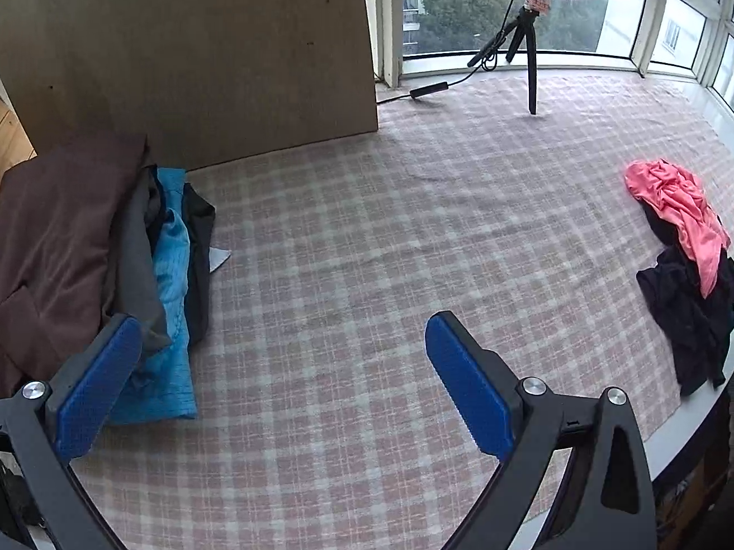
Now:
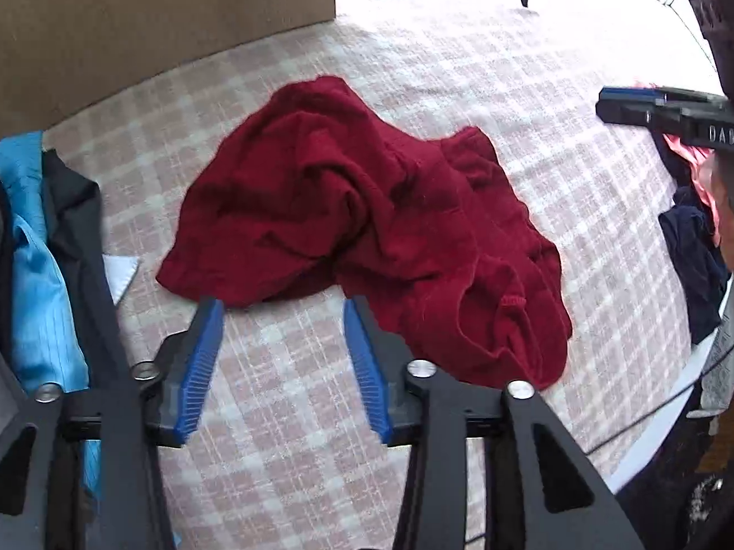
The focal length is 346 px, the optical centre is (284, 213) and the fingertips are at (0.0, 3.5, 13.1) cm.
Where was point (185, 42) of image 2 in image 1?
[278, 136]
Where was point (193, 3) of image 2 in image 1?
[287, 112]
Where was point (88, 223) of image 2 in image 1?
[205, 226]
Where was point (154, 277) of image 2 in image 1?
[238, 263]
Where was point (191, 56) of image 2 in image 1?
[282, 146]
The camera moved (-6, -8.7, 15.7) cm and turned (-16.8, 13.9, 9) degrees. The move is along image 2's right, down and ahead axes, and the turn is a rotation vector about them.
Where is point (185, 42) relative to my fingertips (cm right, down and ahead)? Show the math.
In image 1: (278, 136)
Lens distortion: too large to triangulate
Depth ≈ 27.0 cm
Right of the camera ≈ -8.8 cm
Down from the camera ≈ -15.1 cm
From the fingertips = (right, down, depth) − fingertips = (-8.8, -15.1, 27.0) − (0.0, 3.5, 13.1) = (-8.8, -18.6, 13.9) cm
If I closed now, would that point be between the fingertips? no
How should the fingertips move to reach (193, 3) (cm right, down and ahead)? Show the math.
In image 1: (287, 112)
Lens distortion: too large to triangulate
Depth ≈ 24.2 cm
Right of the camera ≈ -7.6 cm
Down from the camera ≈ -17.5 cm
From the fingertips = (right, down, depth) − fingertips = (-7.6, -17.5, 24.2) − (0.0, 3.5, 13.1) = (-7.6, -21.0, 11.1) cm
If I closed now, would that point be between the fingertips? no
